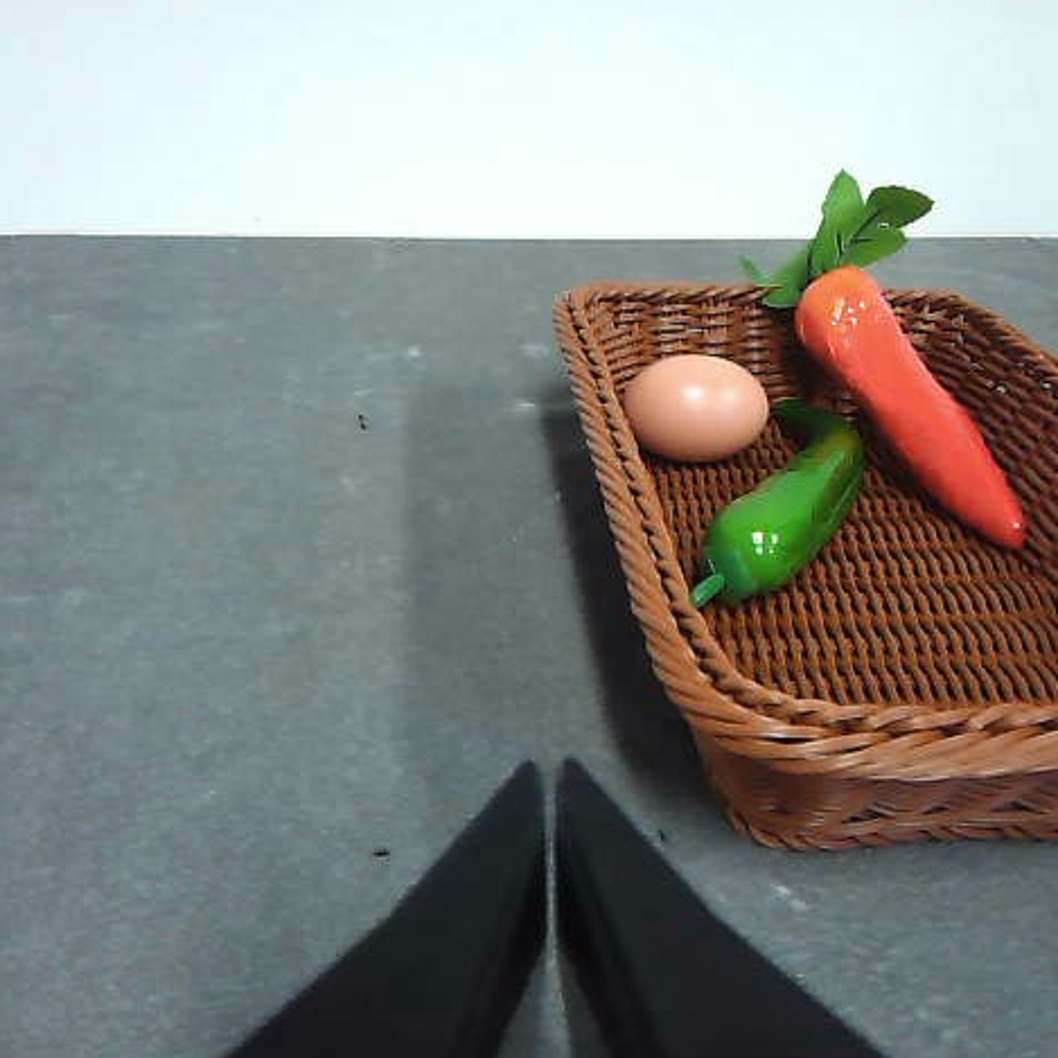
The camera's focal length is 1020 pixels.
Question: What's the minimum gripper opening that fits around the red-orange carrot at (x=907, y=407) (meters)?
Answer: 0.030 m

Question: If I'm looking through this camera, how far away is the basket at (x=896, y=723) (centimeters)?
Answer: 21.6 cm

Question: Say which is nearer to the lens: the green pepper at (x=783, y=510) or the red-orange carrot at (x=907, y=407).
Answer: The green pepper

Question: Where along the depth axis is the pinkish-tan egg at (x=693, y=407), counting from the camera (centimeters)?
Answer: 40.4 cm

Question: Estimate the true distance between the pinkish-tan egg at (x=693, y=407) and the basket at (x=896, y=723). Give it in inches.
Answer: 8.3 in

